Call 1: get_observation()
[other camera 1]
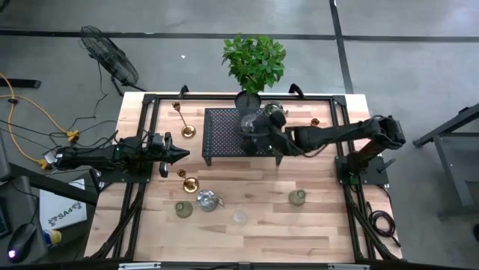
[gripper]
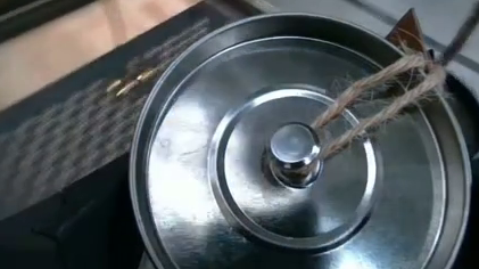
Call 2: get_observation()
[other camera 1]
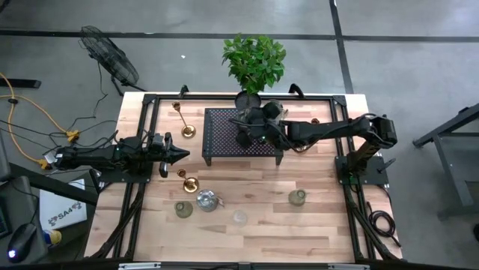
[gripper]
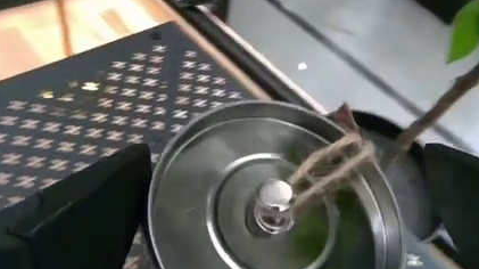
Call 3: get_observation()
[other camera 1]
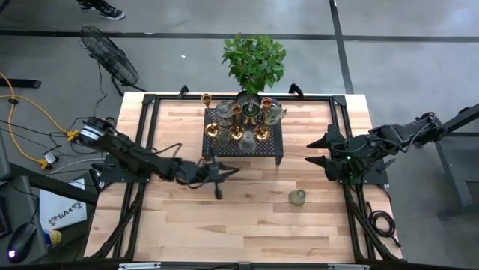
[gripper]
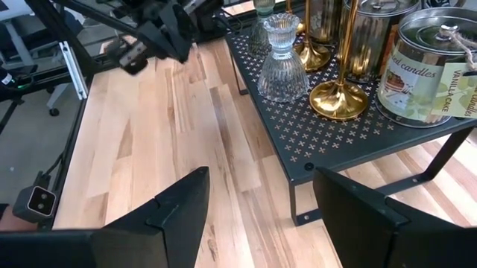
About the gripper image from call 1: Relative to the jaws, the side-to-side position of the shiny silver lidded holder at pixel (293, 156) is 0.3 cm left.
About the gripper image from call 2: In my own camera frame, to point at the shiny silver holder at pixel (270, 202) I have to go down.
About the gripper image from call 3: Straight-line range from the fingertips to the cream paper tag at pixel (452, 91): 19.8 cm.
